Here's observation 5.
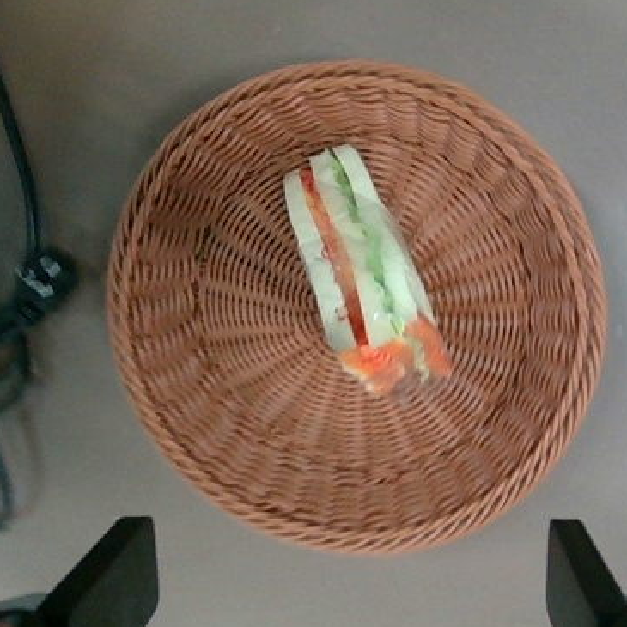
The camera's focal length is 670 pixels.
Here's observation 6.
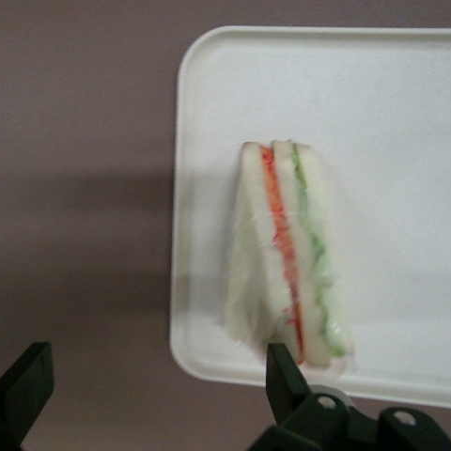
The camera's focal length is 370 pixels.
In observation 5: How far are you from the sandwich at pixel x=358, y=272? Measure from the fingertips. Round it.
18 cm
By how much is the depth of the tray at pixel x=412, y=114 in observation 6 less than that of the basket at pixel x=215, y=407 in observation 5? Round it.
20 cm
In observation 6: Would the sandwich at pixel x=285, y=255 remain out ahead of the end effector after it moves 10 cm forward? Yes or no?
no
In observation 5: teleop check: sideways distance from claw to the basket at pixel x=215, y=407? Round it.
11 cm left
